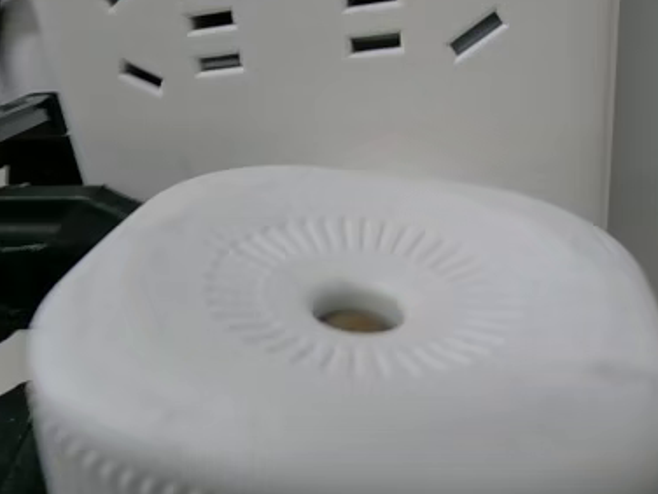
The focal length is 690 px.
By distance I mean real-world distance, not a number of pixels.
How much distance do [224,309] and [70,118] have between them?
7.8 centimetres

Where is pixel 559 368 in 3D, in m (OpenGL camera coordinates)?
(0.021, -0.011, -0.063)

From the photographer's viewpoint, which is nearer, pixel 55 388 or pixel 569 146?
pixel 55 388

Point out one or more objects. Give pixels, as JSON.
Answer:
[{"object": "heater", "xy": [356, 396]}]

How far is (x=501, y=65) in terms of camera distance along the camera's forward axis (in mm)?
106

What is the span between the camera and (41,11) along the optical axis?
4.65 inches

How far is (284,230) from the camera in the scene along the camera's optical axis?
80 mm

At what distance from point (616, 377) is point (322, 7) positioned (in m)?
0.074

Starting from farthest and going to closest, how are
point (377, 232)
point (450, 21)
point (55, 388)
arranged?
point (450, 21) → point (377, 232) → point (55, 388)

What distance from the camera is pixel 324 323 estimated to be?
75mm

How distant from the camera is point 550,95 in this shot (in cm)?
10.6

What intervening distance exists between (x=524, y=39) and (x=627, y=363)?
0.057 meters

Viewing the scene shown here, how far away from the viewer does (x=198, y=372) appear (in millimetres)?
59

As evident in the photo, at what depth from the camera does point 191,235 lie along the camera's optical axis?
76 millimetres

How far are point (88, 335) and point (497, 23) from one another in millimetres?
75

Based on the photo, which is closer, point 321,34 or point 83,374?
point 83,374

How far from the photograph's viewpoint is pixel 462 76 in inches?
4.26

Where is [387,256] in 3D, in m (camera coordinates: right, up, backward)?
(0.007, -0.001, -0.079)
